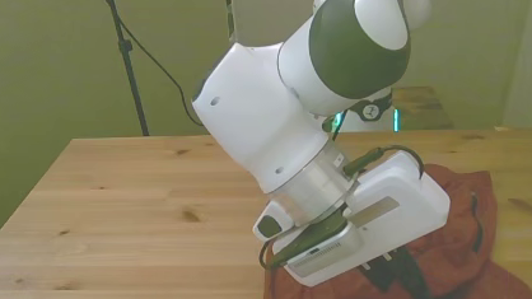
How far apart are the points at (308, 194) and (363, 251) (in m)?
0.094
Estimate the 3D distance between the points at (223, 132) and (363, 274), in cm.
21.7
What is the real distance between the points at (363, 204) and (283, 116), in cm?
11.5
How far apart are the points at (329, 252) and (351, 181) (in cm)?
9.3
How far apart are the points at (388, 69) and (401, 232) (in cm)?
15.5
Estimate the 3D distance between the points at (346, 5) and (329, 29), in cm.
2.7
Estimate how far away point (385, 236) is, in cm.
49.6
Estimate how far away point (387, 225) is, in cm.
48.8
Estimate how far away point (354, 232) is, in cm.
50.8
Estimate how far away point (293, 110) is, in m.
0.475
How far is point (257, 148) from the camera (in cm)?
46.6
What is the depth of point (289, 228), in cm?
51.6
